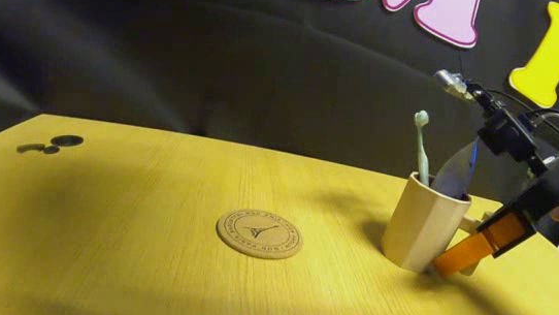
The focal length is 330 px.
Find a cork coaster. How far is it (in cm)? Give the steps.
Pixel: (255, 232)
Endpoints: (217, 227), (302, 241)
Span in the image = sqrt((302 - 217)^2 + (241 - 227)^2) = 86 px
True span ≈ 8.6 cm
Depth = focal length * true span / span in the image = 330 * 8.6 / 86 = 33.0 cm
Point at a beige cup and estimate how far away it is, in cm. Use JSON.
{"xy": [424, 224], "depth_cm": 31.1}
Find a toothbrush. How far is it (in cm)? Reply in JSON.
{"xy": [424, 178], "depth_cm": 33.8}
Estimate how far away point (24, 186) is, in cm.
29.2
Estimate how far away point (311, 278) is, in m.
0.28
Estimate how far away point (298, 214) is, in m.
0.39
